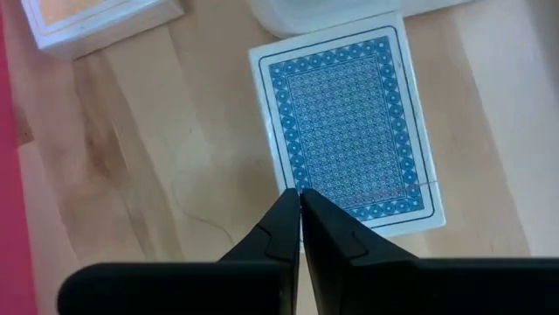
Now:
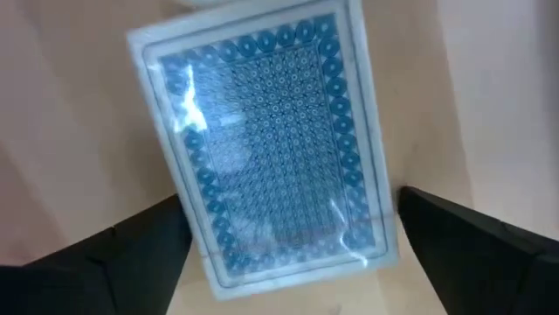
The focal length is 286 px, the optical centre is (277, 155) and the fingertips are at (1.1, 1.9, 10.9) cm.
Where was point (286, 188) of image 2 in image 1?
[353, 158]
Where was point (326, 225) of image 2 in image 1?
[384, 189]
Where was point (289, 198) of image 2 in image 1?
[355, 166]
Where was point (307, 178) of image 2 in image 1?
[369, 150]
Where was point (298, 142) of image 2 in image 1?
[362, 123]
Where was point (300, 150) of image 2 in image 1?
[364, 129]
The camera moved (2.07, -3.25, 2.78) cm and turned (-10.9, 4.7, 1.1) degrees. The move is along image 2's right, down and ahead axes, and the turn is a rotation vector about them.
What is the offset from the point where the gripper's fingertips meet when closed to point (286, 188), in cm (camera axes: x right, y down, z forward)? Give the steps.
Match in image 1: (353, 158)
Lens distortion: small
With the camera's turn undone = (353, 158) rotated by (10.9, -4.7, -1.1) degrees = (329, 102)
Disparity in y = 102 - 188 = -86 px
Pixels from centre = 102 - 155 = -53 px
Depth = (focal length * move down - pixels from centre * move ahead) / disparity = (286 * (-3.25) - (-53) * 2.78) / (-86) = (-929.5 - (-147.34)) / (-86) = -782.16 / (-86) = 9.1 cm
Right of the camera = (x - centre x) * depth / focal length = (286 - 277) * 9.1 / 286 = 0.3 cm
Down from the camera = (y - centre y) * depth / focal length = (188 - 155) * 9.1 / 286 = 1.1 cm
Offset = (right, down, depth) - fingertips = (0.3, 1.1, 9.1) - (1.1, 1.9, 10.9) = (-0.8, -0.8, -1.8) cm
Would the fingertips close on that exact spot? maybe
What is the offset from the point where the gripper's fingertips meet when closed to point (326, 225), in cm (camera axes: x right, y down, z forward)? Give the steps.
Match in image 1: (384, 189)
Lens distortion: small
With the camera's turn undone = (384, 189) rotated by (10.9, -4.7, -1.1) degrees = (358, 132)
Disparity in y = 132 - 225 = -93 px
Pixels from centre = 132 - 155 = -23 px
Depth = (focal length * move down - pixels from centre * move ahead) / disparity = (286 * (-3.25) - (-23) * 2.78) / (-93) = (-929.5 - (-63.94)) / (-93) = -865.56 / (-93) = 9.3 cm
Right of the camera = (x - centre x) * depth / focal length = (326 - 277) * 9.3 / 286 = 1.6 cm
Down from the camera = (y - centre y) * depth / focal length = (225 - 155) * 9.3 / 286 = 2.3 cm
Offset = (right, down, depth) - fingertips = (1.6, 2.3, 9.3) - (1.1, 1.9, 10.9) = (0.5, 0.4, -1.6) cm
Would the fingertips close on that exact spot? yes
